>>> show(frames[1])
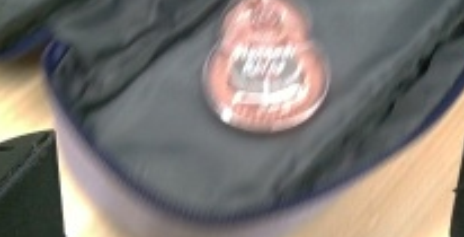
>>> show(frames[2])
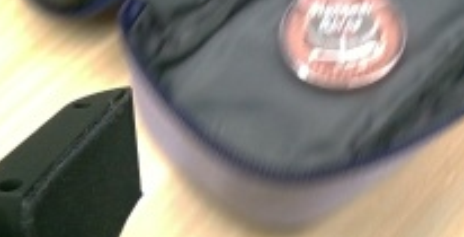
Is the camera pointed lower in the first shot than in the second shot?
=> no
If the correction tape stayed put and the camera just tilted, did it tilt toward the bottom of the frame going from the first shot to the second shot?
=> yes
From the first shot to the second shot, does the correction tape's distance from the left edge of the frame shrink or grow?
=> grow
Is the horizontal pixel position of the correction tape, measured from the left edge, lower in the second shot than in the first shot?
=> no
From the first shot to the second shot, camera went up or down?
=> down
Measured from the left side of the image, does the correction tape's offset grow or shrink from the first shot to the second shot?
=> grow
